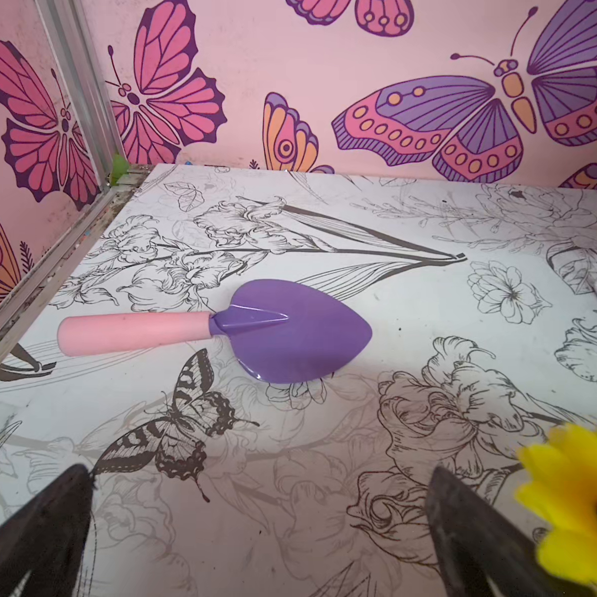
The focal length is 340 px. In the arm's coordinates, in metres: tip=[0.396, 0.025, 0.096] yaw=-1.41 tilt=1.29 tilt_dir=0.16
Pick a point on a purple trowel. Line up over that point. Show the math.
Purple trowel: at (294, 333)
Going straight down, the gripper lands at: (264, 560)
Offset right in the image ≈ 0.022 m
Offset up in the image ≈ 0.109 m
Image right, in the arm's axes = (cos(yaw), sin(yaw)) = (cos(-1.41), sin(-1.41)) = (0.160, -0.987)
Image up, in the arm's axes = (-sin(yaw), cos(yaw)) = (0.987, 0.160)
Move = offset right * image right + offset up * image up = 0.022 * (0.160, -0.987) + 0.109 * (0.987, 0.160) = (0.111, -0.004) m
Goal = tip + move = (0.396, 0.025) + (0.111, -0.004) = (0.507, 0.021) m
Distance to move = sqrt(0.111^2 + (-0.004)^2) = 0.111 m
Lined up before the move (within 0.02 m)? 0.111 >= 0.02, so no
